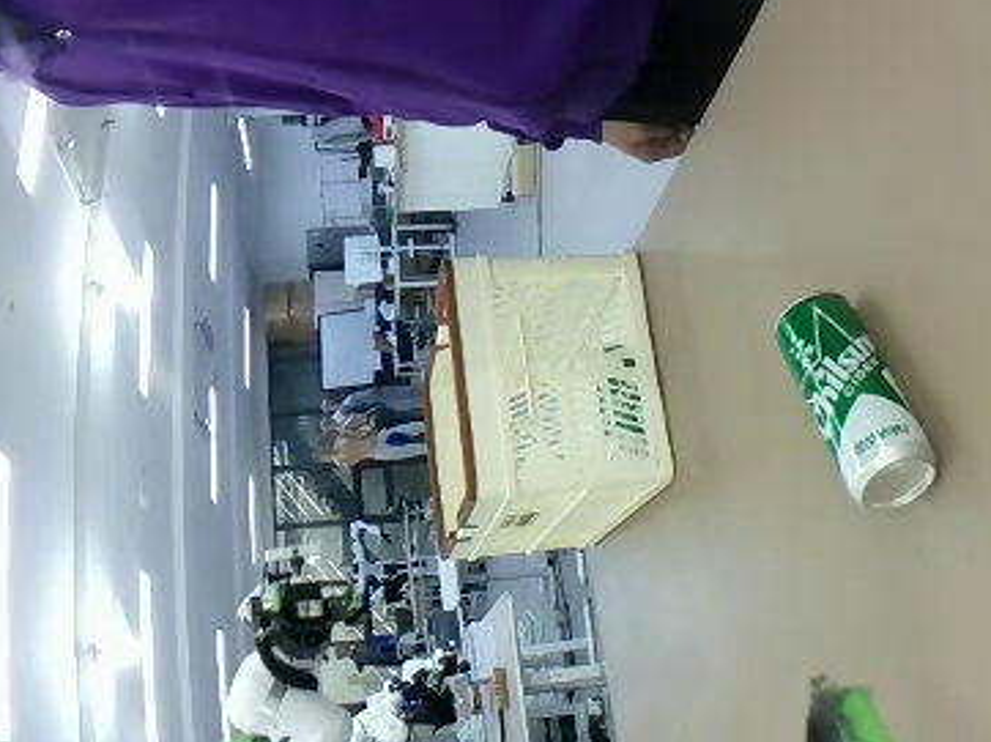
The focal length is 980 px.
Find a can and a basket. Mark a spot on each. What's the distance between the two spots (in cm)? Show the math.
Can: pixel (855, 403), depth: about 53.1 cm
Basket: pixel (551, 406), depth: about 95.7 cm
Difference across the image: about 17.2 cm
Depth difference = 95.7 - 53.1 = 42.6 cm
Straight-line distance = sqrt(difference across the image^2 + depth difference^2) = sqrt(17.2^2 + 42.6^2) = 45.9 cm
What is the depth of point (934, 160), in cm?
48.9
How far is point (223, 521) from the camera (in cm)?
503.4
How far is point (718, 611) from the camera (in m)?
0.882
